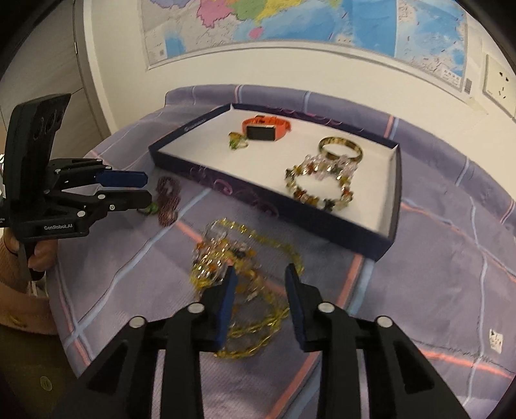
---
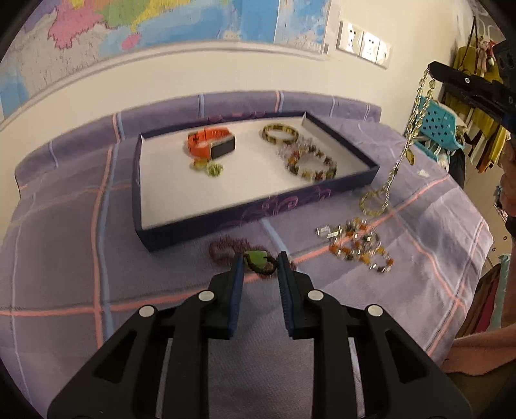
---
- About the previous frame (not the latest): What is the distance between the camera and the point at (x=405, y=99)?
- Approximately 22.1cm
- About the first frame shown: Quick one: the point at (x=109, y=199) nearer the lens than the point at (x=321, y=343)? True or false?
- False
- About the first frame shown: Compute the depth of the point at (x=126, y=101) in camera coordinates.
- Approximately 73.2cm
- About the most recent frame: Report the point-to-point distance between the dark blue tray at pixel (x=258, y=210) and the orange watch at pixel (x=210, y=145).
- Approximately 11.1cm
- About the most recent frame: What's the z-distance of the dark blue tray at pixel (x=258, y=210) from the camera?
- Approximately 17.9cm
